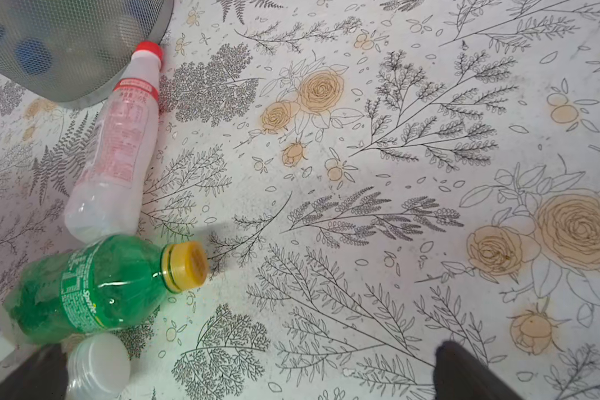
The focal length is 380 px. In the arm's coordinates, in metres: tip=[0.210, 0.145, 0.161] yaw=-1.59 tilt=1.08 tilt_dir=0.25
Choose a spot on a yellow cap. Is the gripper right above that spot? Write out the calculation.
Yellow cap: pixel (185, 266)
Going straight down, the gripper lands at: (370, 381)
Offset right in the image ≈ -0.102 m
Offset up in the image ≈ 0.063 m
Image right, in the arm's axes = (cos(yaw), sin(yaw)) = (cos(-1.59), sin(-1.59)) = (-0.019, -1.000)
Image up, in the arm's axes = (-sin(yaw), cos(yaw)) = (1.000, -0.019)
Move = offset right × image right + offset up × image up = -0.102 × (-0.019, -1.000) + 0.063 × (1.000, -0.019) = (0.065, 0.101) m
Goal = tip + move = (0.210, 0.145) + (0.065, 0.101) = (0.275, 0.246) m
Distance to move = √(0.065² + 0.101²) = 0.120 m
Lined up (within 0.02 m)? 0.120 ≥ 0.02, so no
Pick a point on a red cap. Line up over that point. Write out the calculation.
Red cap: pixel (149, 48)
Going straight down, the gripper lands at: (370, 381)
Offset right in the image ≈ -0.181 m
Offset up in the image ≈ 0.300 m
Image right, in the arm's axes = (cos(yaw), sin(yaw)) = (cos(-1.59), sin(-1.59)) = (-0.019, -1.000)
Image up, in the arm's axes = (-sin(yaw), cos(yaw)) = (1.000, -0.019)
Move = offset right × image right + offset up × image up = -0.181 × (-0.019, -1.000) + 0.300 × (1.000, -0.019) = (0.303, 0.175) m
Goal = tip + move = (0.210, 0.145) + (0.303, 0.175) = (0.513, 0.320) m
Distance to move = √(0.303² + 0.175²) = 0.350 m
Lined up already (within 0.02 m)? 0.350 ≥ 0.02, so no
